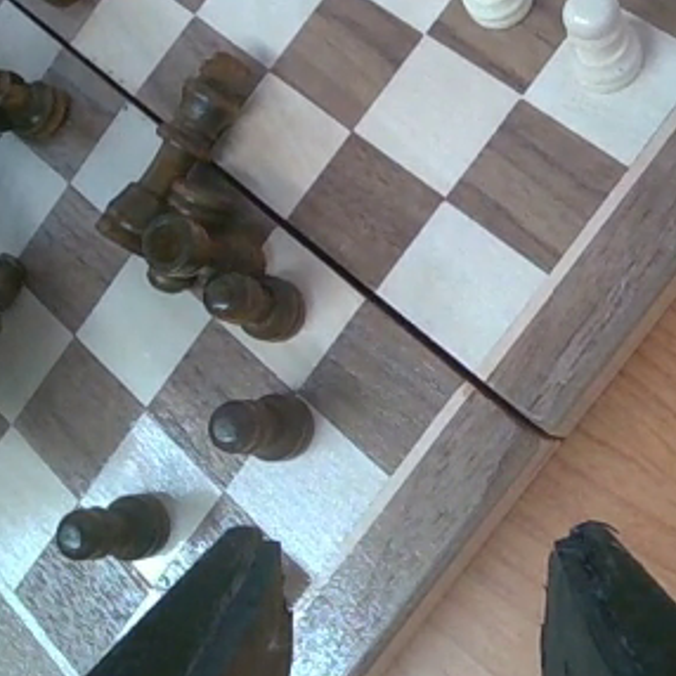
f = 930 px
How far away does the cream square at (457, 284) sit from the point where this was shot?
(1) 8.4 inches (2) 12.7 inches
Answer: (1)
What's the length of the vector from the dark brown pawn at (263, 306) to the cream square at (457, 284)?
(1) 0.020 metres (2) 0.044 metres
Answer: (2)
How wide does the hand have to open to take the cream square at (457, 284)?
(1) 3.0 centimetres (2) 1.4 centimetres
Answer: (1)
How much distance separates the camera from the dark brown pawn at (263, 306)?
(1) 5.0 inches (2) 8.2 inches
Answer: (2)
